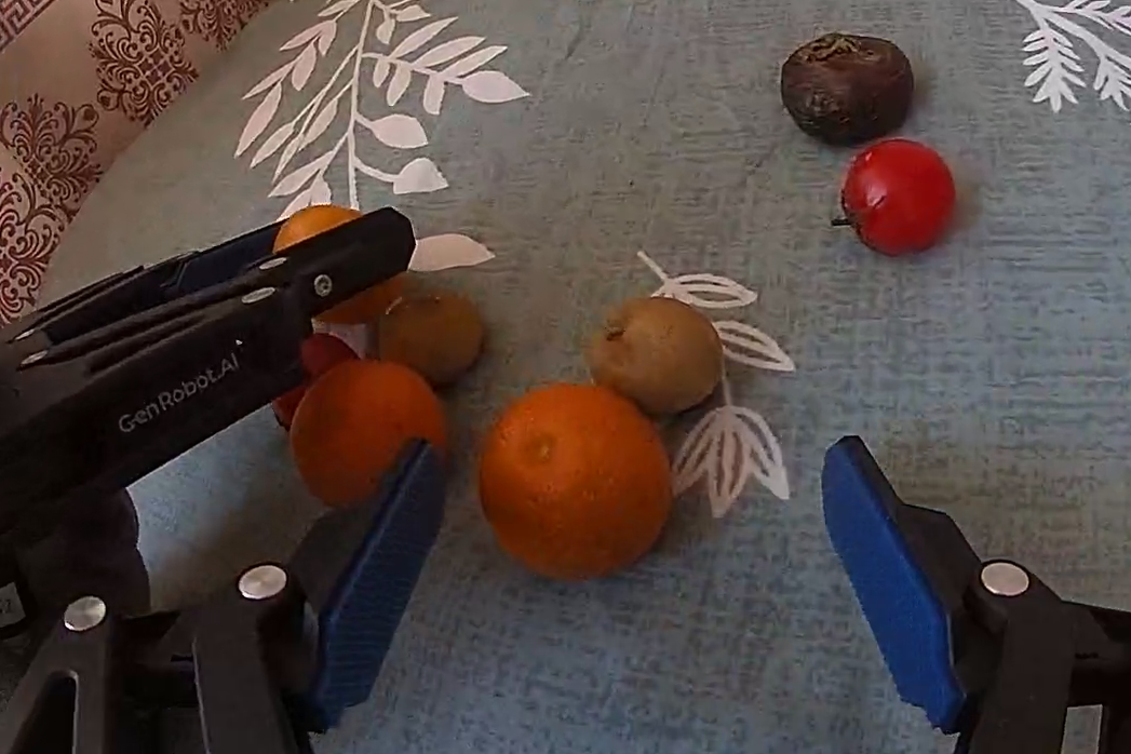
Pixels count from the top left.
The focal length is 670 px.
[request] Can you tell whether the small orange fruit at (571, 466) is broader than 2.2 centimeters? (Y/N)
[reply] Y
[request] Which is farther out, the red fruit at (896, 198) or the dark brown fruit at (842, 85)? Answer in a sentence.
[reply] Of the two, the red fruit at (896, 198) and the dark brown fruit at (842, 85), the farther is the dark brown fruit.
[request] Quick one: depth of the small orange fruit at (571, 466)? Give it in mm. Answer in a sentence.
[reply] The range from the camera to the small orange fruit at (571, 466) is 117 millimeters.
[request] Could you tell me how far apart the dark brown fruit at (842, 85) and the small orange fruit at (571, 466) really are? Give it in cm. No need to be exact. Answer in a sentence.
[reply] distance from the dark brown fruit at (842, 85) to the small orange fruit at (571, 466) is roughly 12 centimeters
